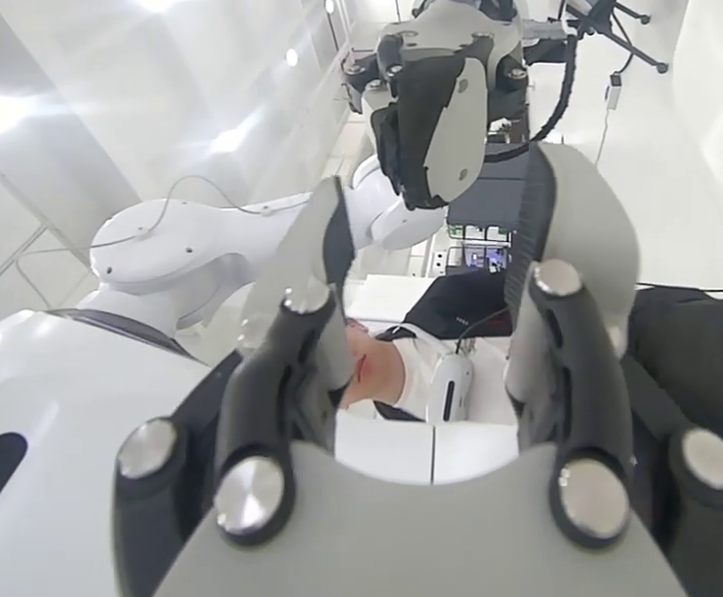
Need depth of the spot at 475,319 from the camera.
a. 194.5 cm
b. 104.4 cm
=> b
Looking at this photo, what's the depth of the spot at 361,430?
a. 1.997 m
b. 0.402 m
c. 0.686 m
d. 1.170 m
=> b
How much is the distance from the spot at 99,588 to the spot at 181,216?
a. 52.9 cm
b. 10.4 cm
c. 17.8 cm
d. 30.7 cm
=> d
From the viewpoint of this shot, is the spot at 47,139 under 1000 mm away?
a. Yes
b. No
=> b
